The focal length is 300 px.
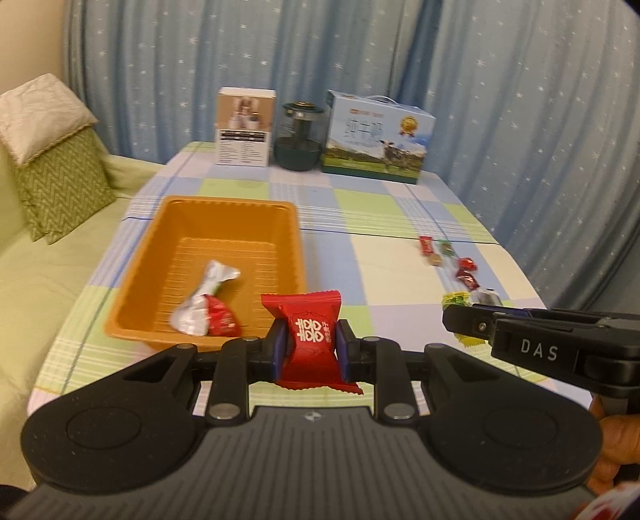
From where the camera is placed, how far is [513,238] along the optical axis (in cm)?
108.3

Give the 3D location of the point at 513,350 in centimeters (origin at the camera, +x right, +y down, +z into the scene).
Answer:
(9.6, 4.6, 11.3)

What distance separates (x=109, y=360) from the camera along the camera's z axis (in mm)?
271

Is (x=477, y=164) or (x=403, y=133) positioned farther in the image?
(x=477, y=164)

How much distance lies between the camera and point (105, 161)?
1048 millimetres

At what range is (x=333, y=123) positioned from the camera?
67.5cm

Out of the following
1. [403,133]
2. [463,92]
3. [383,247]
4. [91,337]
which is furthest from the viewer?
[463,92]

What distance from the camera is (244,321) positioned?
1.179ft

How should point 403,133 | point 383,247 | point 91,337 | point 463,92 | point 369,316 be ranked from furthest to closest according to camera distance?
point 463,92, point 403,133, point 383,247, point 369,316, point 91,337

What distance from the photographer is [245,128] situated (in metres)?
0.659

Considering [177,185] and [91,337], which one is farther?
[177,185]

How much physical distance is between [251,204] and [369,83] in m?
0.588

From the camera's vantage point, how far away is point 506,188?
0.900m

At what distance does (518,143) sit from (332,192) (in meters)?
0.725

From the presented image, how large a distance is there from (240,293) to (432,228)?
1.426 feet

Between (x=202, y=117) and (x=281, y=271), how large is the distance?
0.907 m

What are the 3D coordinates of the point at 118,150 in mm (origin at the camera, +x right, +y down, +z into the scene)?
(-965, -510, 1193)

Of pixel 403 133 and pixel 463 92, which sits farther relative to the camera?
pixel 463 92

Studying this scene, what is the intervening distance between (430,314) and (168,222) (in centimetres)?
41.9

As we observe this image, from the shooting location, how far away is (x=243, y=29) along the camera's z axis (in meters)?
0.791

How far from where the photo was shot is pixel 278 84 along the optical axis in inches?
35.47

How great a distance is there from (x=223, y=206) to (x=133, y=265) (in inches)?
7.17

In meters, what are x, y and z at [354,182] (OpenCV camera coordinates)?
(0.106, -0.179, 0.736)
